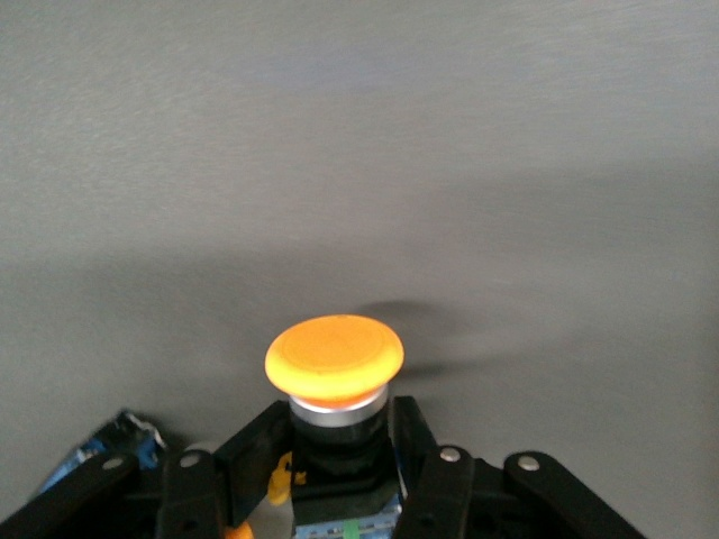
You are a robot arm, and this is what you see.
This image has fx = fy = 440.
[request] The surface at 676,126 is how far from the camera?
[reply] Close to 14.4 centimetres.
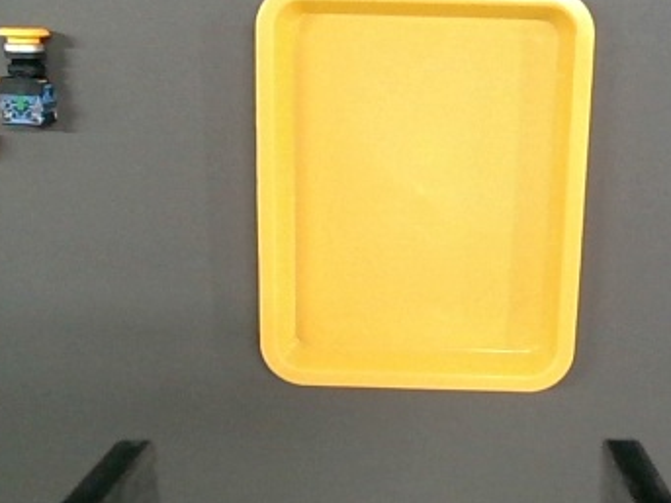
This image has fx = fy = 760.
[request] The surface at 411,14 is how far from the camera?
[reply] Close to 59.6 centimetres.
